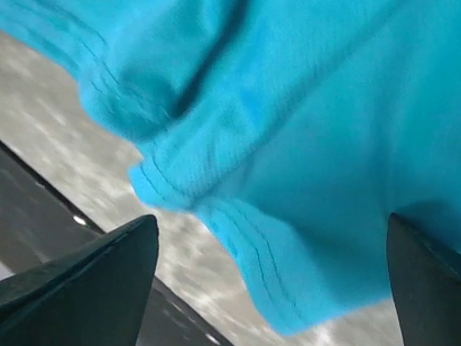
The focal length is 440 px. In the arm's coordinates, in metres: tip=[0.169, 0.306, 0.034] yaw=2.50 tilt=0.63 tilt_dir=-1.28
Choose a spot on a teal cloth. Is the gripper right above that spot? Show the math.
Teal cloth: at (315, 72)
Going straight down, the gripper lands at: (285, 212)
Error right in the picture ≈ 0.012 m
Error up in the picture ≈ 0.054 m
Picture right, in the arm's axes = (cos(yaw), sin(yaw)) = (cos(2.50), sin(2.50)) = (-0.801, 0.598)
Picture up, in the arm's axes = (-sin(yaw), cos(yaw)) = (-0.598, -0.801)
Move = error right × picture right + error up × picture up = 0.012 × (-0.801, 0.598) + 0.054 × (-0.598, -0.801) = (-0.042, -0.036) m
New position = tip + move = (0.169, 0.306) + (-0.042, -0.036) = (0.127, 0.270) m
Length of the move = √((-0.042)² + (-0.036)²) = 0.055 m
Lined up (within 0.02 m)? 0.055 ≥ 0.02, so no
